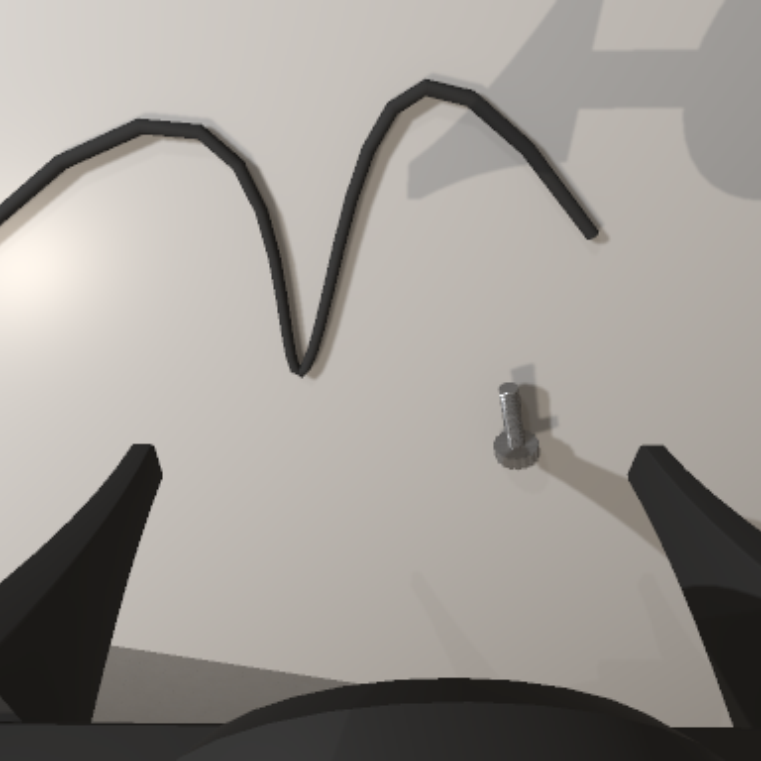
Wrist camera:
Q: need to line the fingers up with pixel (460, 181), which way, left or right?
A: right
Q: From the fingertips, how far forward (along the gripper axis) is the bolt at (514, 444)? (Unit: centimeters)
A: 7.8 cm
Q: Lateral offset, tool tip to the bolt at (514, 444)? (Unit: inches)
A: right 2.4 in
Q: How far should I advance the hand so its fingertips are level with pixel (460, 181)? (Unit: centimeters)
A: 9.0 cm
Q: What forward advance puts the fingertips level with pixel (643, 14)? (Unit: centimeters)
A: 9.0 cm
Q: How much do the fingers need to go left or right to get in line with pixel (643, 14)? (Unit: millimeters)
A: right 71 mm
